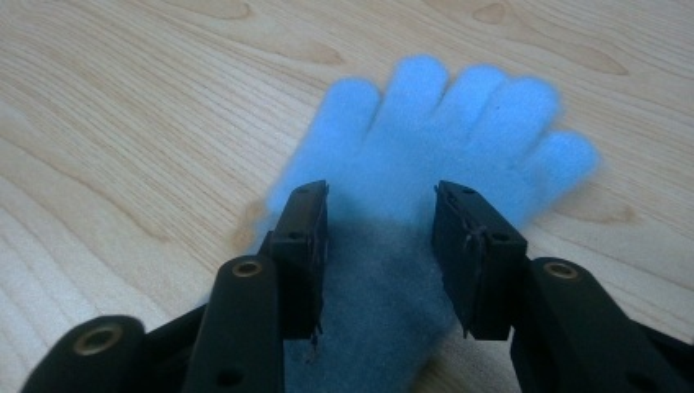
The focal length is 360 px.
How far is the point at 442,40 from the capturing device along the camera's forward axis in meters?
0.15

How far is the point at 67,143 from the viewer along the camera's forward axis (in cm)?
13.4

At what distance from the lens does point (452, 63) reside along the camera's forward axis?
0.14 metres

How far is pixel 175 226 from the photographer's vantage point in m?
0.12

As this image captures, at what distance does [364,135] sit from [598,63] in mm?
106

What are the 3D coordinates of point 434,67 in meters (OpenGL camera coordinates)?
(0.030, 0.044, -0.122)

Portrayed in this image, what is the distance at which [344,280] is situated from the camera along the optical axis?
9.1 centimetres

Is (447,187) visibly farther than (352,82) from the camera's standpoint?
No

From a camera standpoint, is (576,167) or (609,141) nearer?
(576,167)

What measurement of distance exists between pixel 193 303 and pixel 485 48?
0.14 m

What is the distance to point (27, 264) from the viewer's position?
11.5 centimetres

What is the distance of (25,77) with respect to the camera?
147 mm

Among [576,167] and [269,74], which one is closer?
[576,167]

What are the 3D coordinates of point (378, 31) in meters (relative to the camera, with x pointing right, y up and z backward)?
(0.014, 0.070, -0.151)

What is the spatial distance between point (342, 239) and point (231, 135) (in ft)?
0.22

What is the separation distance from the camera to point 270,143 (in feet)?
0.43

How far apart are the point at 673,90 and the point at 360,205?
132mm

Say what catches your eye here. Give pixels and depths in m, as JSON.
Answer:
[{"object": "blue glove", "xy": [442, 140], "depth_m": 0.103}]
